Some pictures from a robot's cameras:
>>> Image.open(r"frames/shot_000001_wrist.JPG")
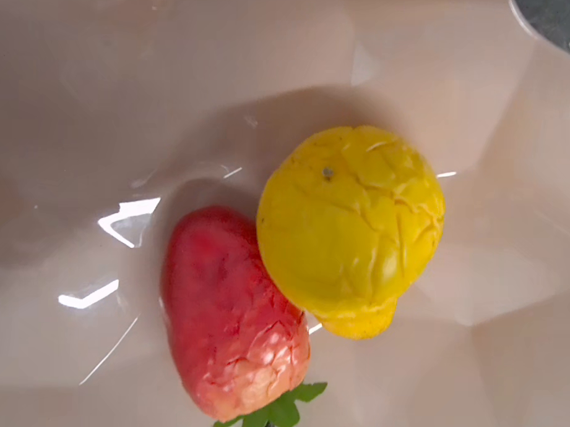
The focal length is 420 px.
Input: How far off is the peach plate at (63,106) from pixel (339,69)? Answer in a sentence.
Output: In the real scene, pixel (339,69) and the peach plate at (63,106) are separated by 9.2 centimetres, point to point.
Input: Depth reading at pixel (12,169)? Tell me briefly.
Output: Looking through the camera, pixel (12,169) is about 14.1 centimetres away.
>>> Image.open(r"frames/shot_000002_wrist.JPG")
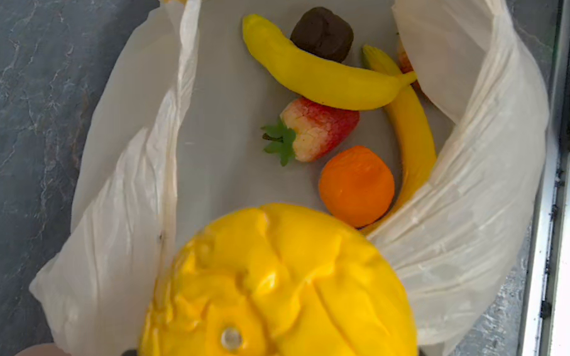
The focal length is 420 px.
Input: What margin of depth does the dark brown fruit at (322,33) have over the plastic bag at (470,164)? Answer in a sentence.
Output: Compared with the plastic bag at (470,164), the dark brown fruit at (322,33) is farther from the lens by 22.2 centimetres.
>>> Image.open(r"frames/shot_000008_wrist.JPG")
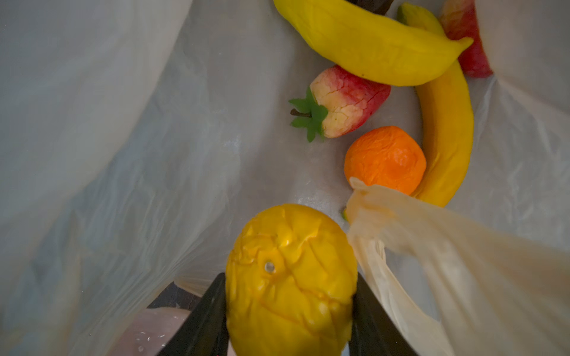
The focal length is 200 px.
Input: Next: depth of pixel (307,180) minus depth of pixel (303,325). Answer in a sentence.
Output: Taking pixel (303,325) as the reference, pixel (307,180) is farther away by 12.5 centimetres.
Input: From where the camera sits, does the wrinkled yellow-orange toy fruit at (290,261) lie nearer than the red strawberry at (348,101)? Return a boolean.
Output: True
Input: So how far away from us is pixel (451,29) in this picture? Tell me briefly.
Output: The camera is separated from pixel (451,29) by 16.3 centimetres.
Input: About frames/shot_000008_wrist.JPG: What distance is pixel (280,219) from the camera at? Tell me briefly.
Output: Pixel (280,219) has a depth from the camera of 8.3 centimetres.
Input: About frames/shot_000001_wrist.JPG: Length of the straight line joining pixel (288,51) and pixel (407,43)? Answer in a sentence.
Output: Measured point to point, pixel (288,51) and pixel (407,43) are 4.3 centimetres apart.
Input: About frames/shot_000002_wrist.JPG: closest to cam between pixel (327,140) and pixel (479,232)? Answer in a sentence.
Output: Between pixel (479,232) and pixel (327,140), the nearer to the camera turns out to be pixel (479,232).
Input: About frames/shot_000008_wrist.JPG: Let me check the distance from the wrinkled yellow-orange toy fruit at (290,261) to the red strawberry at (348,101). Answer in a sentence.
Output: Between the wrinkled yellow-orange toy fruit at (290,261) and the red strawberry at (348,101), the distance is 11.9 centimetres.
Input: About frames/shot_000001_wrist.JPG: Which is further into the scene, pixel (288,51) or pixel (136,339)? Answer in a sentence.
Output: Ranking pixel (288,51) and pixel (136,339) by depth, the farther comes out as pixel (136,339).
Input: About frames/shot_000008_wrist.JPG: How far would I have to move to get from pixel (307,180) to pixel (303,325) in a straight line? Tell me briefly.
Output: Going straight from pixel (307,180) to pixel (303,325) covers 13.2 centimetres.
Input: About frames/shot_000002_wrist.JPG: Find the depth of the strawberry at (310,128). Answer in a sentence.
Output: The image puts the strawberry at (310,128) at a depth of 34.8 centimetres.
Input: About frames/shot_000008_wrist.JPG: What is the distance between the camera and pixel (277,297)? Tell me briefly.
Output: The depth at pixel (277,297) is 7.0 centimetres.
